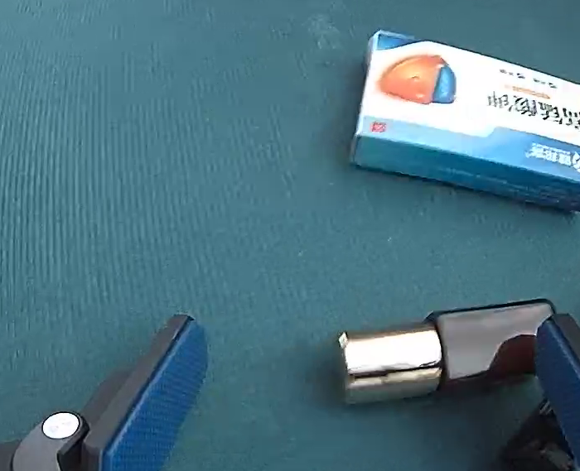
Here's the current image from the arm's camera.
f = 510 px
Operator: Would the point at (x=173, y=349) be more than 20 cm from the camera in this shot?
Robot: No
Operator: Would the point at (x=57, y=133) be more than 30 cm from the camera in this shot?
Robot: No
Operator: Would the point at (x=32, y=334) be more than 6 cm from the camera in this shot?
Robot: Yes
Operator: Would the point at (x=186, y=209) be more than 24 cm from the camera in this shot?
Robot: No
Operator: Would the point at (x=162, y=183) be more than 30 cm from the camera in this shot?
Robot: No
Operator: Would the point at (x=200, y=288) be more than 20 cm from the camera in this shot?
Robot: No
